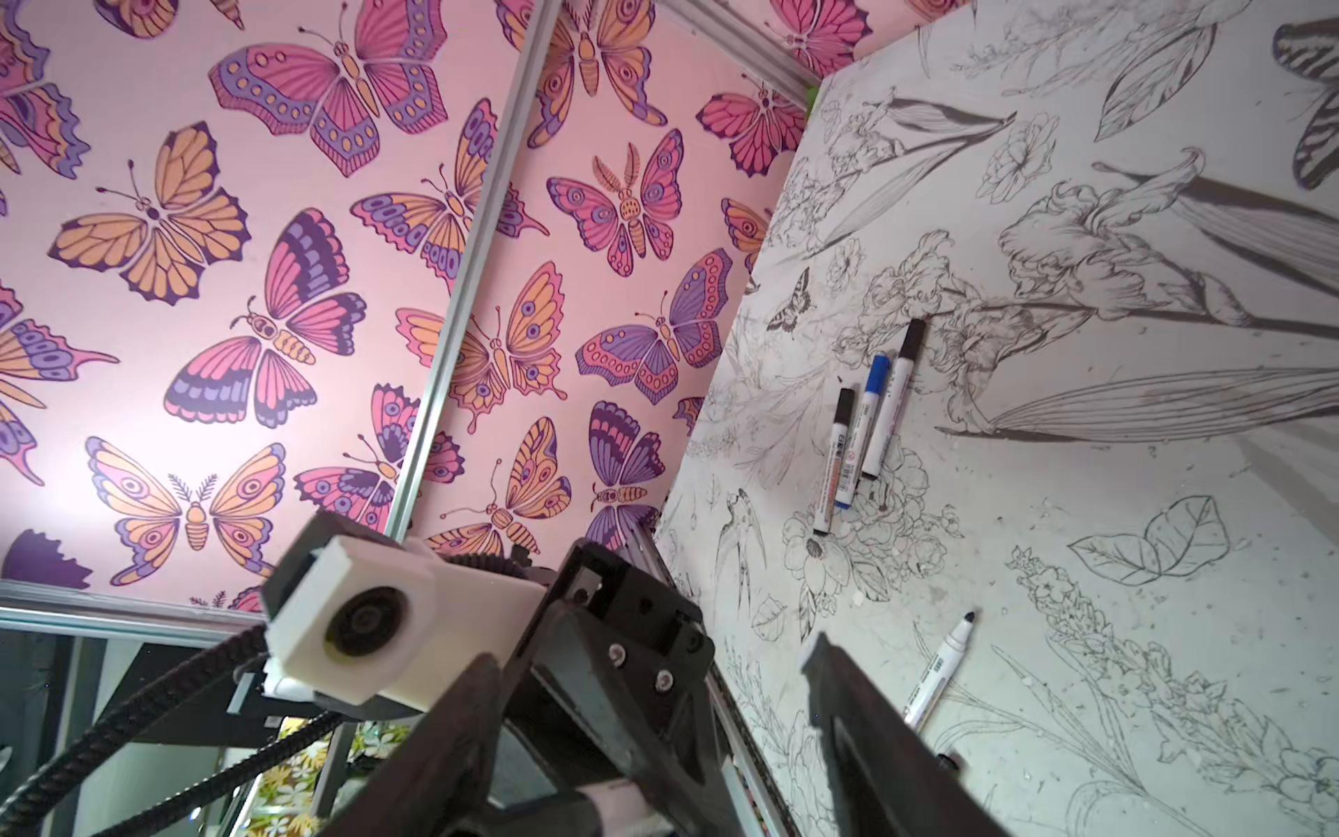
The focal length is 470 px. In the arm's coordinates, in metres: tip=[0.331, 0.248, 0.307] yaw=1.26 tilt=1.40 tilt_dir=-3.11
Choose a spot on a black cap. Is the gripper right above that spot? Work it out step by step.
Black cap: pixel (909, 350)
Spot straight below the gripper: (1271, 762)
Error right in the picture ≈ -0.050 m
Error up in the picture ≈ 0.279 m
Picture right, in the arm's axes = (cos(yaw), sin(yaw)) = (cos(1.26), sin(1.26)) = (0.306, 0.952)
Picture up, in the arm's axes = (-sin(yaw), cos(yaw)) = (-0.952, 0.306)
Move = error right * picture right + error up * picture up = -0.050 * (0.306, 0.952) + 0.279 * (-0.952, 0.306) = (-0.281, 0.038) m
Goal = tip + move = (0.331, 0.248) + (-0.281, 0.038) = (0.050, 0.286) m
Distance to move = sqrt((-0.281)^2 + 0.038^2) = 0.284 m
Lined up (within 0.02 m)? 0.284 >= 0.02, so no
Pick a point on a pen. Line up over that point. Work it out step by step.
Pen: pixel (848, 393)
Spot straight below the gripper: (1271, 762)
Error right in the picture ≈ -0.118 m
Error up in the picture ≈ 0.288 m
Picture right, in the arm's axes = (cos(yaw), sin(yaw)) = (cos(1.26), sin(1.26)) = (0.306, 0.952)
Picture up, in the arm's axes = (-sin(yaw), cos(yaw)) = (-0.952, 0.306)
Move = error right * picture right + error up * picture up = -0.118 * (0.306, 0.952) + 0.288 * (-0.952, 0.306) = (-0.310, -0.024) m
Goal = tip + move = (0.331, 0.248) + (-0.310, -0.024) = (0.021, 0.224) m
Distance to move = sqrt((-0.310)^2 + (-0.024)^2) = 0.311 m
Lined up before the move (within 0.02 m)? 0.311 >= 0.02, so no
